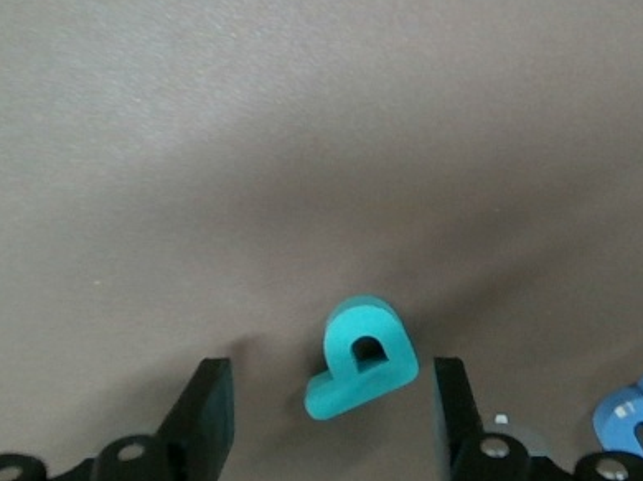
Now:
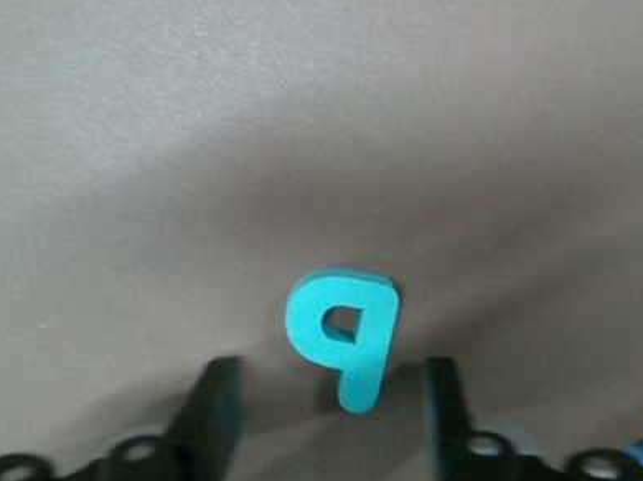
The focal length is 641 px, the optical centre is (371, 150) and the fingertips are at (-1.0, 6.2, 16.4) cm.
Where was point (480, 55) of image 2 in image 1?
[490, 35]
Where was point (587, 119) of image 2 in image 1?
[587, 95]
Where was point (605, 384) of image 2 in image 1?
[602, 335]
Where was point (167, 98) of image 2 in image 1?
[207, 75]
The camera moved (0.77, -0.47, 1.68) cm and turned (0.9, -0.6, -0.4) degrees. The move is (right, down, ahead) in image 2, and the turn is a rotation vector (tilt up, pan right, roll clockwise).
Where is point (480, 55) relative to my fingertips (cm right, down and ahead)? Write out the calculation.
In image 1: (490, 35)
Lens distortion: small
Without the rotation = (490, 35) rotated by (-0.9, 0.6, 0.4) degrees = (497, 46)
Parallax in x = 497 - 480 = 17 px
Pixels from centre = 497 - 371 = 126 px
Depth = (focal length * move right - pixels from centre * move ahead) / parallax = (641 * 0.77 - 126 * 1.68) / 17 = (493.57 - 211.68) / 17 = 281.89 / 17 = 16.6 cm
Right of the camera = (x - centre x) * depth / focal length = (480 - 371) * 16.6 / 641 = 2.8 cm
Down from the camera = (y - centre y) * depth / focal length = (55 - 150) * 16.6 / 641 = -2.5 cm
From the fingertips = (right, down, depth) - fingertips = (2.8, -2.5, 16.6) - (-1.0, 6.2, 16.4) = (3.8, -8.7, 0.2) cm
Between the fingers? no
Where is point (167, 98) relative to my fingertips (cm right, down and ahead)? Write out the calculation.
In image 1: (207, 75)
Lens distortion: small
Without the rotation = (207, 75) rotated by (-0.9, 0.6, 0.4) degrees = (215, 84)
Parallax in x = 215 - 167 = 48 px
Pixels from centre = 215 - 371 = -156 px
Depth = (focal length * move right - pixels from centre * move ahead) / parallax = (641 * 0.77 - (-156) * 1.68) / 48 = (493.57 - (-262.08)) / 48 = 755.65 / 48 = 15.7 cm
Right of the camera = (x - centre x) * depth / focal length = (167 - 371) * 15.7 / 641 = -5.0 cm
Down from the camera = (y - centre y) * depth / focal length = (98 - 150) * 15.7 / 641 = -1.3 cm
From the fingertips = (right, down, depth) - fingertips = (-5.0, -1.3, 15.7) - (-1.0, 6.2, 16.4) = (-4.0, -7.5, -0.7) cm
Between the fingers? no
